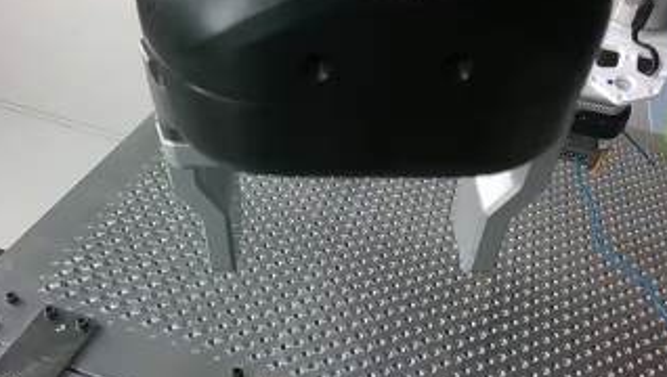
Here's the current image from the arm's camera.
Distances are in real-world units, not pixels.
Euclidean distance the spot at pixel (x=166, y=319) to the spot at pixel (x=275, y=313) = 3.9 inches
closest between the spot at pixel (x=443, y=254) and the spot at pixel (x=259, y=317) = the spot at pixel (x=259, y=317)
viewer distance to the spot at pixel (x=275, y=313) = 23.1 inches
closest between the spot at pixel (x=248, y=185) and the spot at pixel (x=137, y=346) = the spot at pixel (x=137, y=346)
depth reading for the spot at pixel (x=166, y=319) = 22.0 inches
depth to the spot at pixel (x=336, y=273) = 25.4 inches
